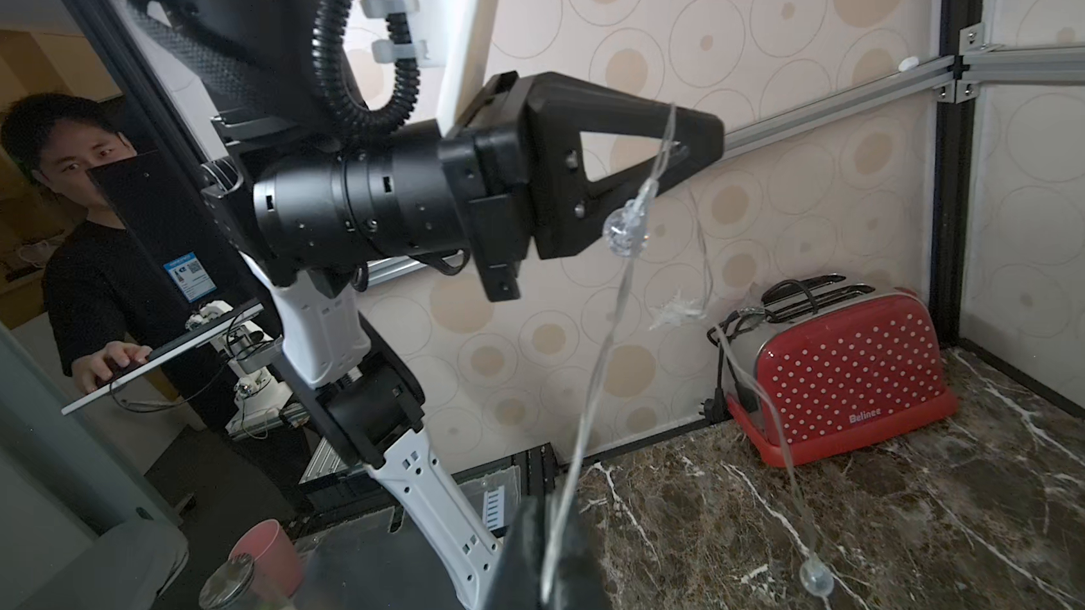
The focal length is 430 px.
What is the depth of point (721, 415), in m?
0.739
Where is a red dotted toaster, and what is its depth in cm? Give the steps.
Position in the image: (836, 339)
Edge pixels: (760, 384), (933, 328)
Apparent size = √((933 - 760)² + (384 - 328)²) = 182 px
Real size ≈ 23.7 cm
Distance from the camera = focal length · real size / apparent size = 430 · 23.7 / 182 = 56.0 cm
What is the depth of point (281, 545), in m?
0.706
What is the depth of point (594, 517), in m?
0.661
